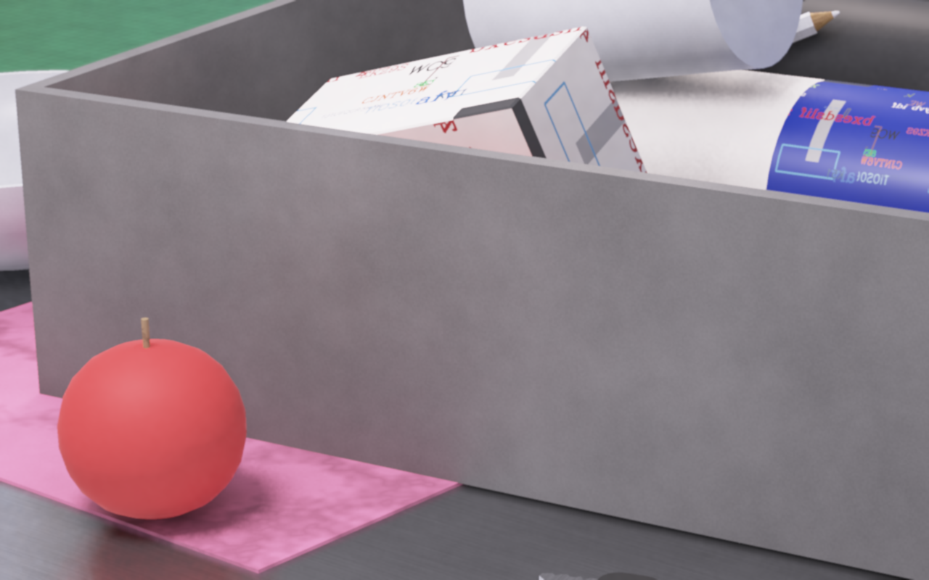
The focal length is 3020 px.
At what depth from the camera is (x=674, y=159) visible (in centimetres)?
120.0

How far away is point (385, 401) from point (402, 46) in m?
0.293

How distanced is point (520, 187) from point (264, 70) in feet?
0.842

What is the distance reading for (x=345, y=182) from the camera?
3.419ft

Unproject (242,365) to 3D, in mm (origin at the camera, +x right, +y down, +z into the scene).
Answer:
(-80, 27, 1092)

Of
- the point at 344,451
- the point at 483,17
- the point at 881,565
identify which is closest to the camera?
the point at 881,565

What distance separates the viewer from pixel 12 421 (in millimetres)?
1125

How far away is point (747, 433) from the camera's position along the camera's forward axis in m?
0.980

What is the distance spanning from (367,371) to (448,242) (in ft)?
0.210

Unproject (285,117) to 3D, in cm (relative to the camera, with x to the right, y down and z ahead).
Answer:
(-7.4, -7.2, 124.9)

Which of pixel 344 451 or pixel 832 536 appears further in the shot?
pixel 344 451

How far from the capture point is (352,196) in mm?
1042

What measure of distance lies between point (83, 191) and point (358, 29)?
0.692 feet

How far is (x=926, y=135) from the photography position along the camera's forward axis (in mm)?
1152

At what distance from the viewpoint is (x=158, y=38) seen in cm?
475.4

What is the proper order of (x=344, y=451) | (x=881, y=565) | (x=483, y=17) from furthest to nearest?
(x=483, y=17) → (x=344, y=451) → (x=881, y=565)

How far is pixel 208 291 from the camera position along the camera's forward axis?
1091 mm

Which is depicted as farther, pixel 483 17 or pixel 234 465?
pixel 483 17

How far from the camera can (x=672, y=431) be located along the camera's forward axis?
99.6cm

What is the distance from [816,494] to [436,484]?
0.146 metres

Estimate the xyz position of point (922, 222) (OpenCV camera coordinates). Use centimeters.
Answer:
(14.0, -2.1, 92.3)

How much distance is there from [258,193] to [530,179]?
11.5 centimetres
